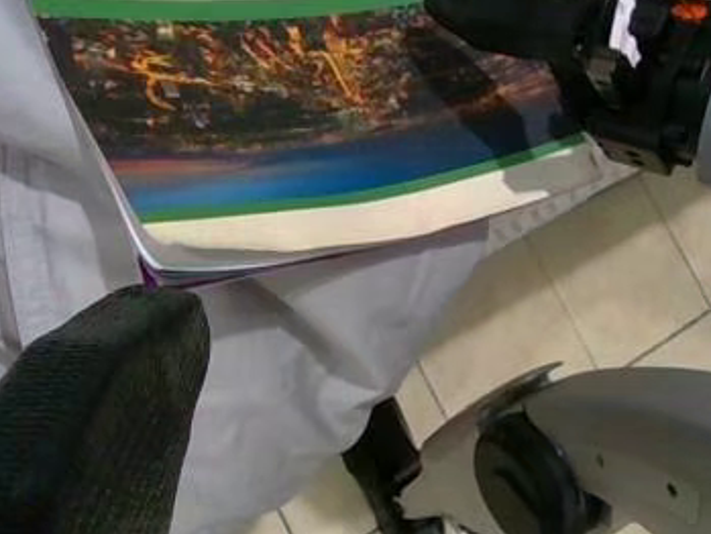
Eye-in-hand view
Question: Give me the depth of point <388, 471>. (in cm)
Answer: 79.2 cm

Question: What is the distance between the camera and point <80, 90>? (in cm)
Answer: 23.0 cm

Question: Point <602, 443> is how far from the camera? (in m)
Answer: 0.403 m

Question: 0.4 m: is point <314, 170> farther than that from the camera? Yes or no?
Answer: no

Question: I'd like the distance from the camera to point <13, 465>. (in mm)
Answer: 64 mm

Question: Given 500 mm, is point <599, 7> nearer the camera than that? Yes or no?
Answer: yes

